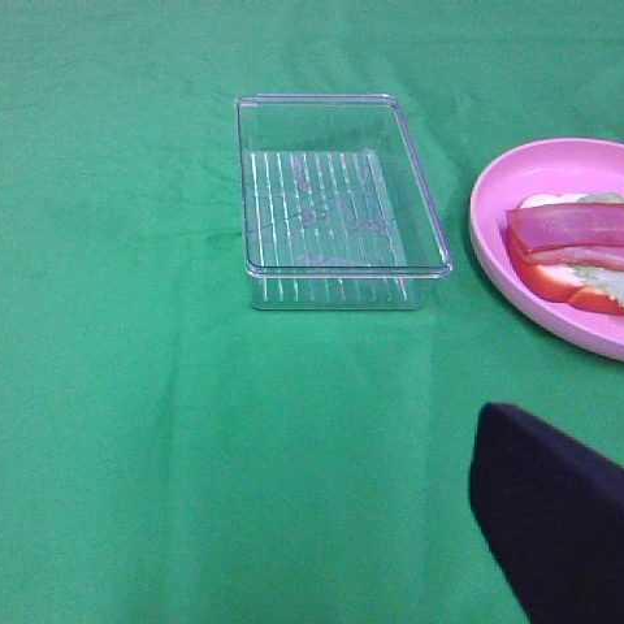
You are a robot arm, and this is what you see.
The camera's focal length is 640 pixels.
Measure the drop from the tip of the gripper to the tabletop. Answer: 0.242 meters
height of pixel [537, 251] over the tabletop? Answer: 0.023 meters
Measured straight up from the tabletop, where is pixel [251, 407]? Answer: 0.000 meters
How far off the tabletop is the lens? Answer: 0.356 meters
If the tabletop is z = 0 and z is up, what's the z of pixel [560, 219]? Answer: 0.027 meters
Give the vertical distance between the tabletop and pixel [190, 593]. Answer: 0.000 meters
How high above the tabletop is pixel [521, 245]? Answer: 0.019 meters
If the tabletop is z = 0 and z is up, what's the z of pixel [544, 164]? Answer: 0.018 meters
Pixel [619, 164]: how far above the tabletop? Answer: 0.021 meters
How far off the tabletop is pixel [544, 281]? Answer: 0.016 meters
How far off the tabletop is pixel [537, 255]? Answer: 0.023 meters
